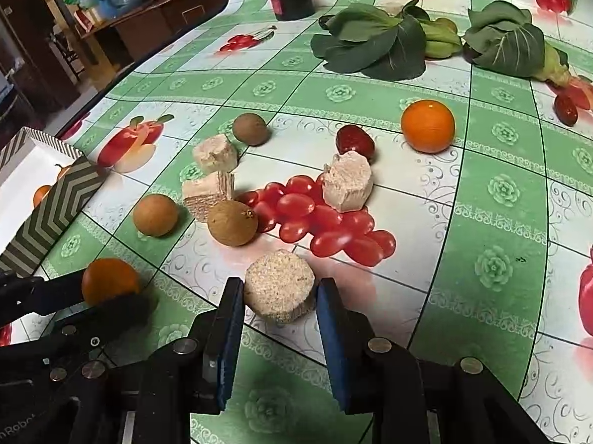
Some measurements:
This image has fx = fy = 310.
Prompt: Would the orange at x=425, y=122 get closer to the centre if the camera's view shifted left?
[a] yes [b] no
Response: b

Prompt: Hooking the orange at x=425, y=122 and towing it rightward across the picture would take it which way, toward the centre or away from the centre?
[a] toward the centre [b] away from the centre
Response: b

